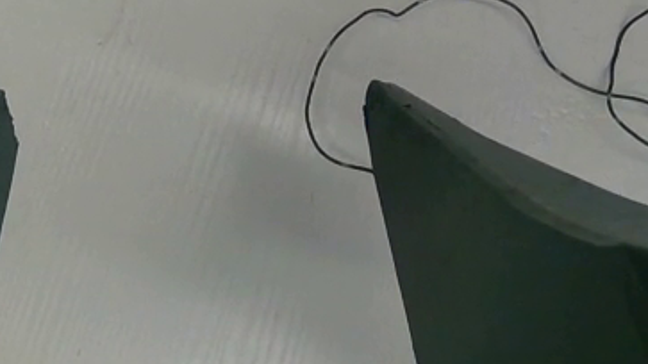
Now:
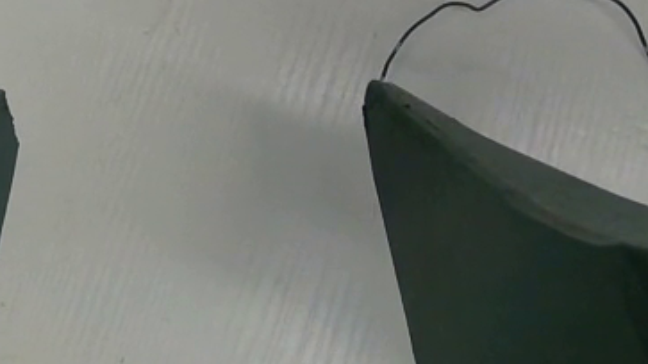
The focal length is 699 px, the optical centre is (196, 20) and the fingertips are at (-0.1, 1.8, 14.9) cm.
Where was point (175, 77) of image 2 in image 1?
[127, 85]
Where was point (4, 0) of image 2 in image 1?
out of view
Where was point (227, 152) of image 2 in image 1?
[176, 153]
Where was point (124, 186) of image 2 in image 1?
[78, 189]
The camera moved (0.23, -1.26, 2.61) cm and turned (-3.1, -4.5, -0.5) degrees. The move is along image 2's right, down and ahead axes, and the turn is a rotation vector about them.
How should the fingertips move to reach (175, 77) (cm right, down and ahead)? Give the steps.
In image 1: (127, 85)
Lens distortion: small
Corrected for the turn = (127, 85) rotated by (3.1, 4.5, 0.5) degrees = (182, 46)
Shift in y = 46 - 77 = -31 px
Pixels from centre = 46 - 20 = 26 px
Depth = (focal length * move down - pixels from centre * move ahead) / shift = (699 * (-1.26) - 26 * 2.61) / (-31) = (-880.74 - 67.86) / (-31) = -948.6 / (-31) = 30.6 cm
Right of the camera = (x - centre x) * depth / focal length = (175 - 196) * 30.6 / 699 = -0.9 cm
Down from the camera = (y - centre y) * depth / focal length = (77 - 20) * 30.6 / 699 = 2.5 cm
From the fingertips = (right, down, depth) - fingertips = (-0.9, 2.5, 30.6) - (-0.1, 1.8, 14.9) = (-0.8, 0.7, 15.7) cm
Between the fingers? no
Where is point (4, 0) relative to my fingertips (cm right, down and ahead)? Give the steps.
In image 1: out of view, so can't triangulate
Estimated depth ≈ 32.7 cm
Right of the camera = (x - centre x) * depth / focal length = (4 - 196) * 32.7 / 699 = -9.0 cm
Down from the camera = (y - centre y) * depth / focal length = (0 - 20) * 32.7 / 699 = -0.9 cm
From the fingertips = (right, down, depth) - fingertips = (-9.0, -0.9, 32.7) - (-0.1, 1.8, 14.9) = (-8.9, -2.7, 17.8) cm
Between the fingers? no
